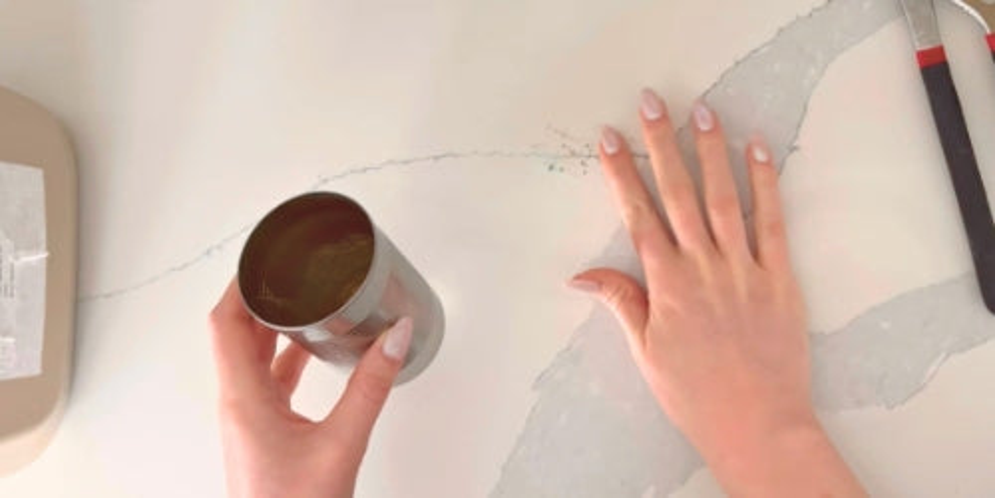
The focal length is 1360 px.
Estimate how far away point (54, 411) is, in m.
0.758
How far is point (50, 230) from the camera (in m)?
0.766
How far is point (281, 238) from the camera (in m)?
0.655
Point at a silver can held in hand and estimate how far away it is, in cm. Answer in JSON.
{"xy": [337, 281], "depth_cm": 67.5}
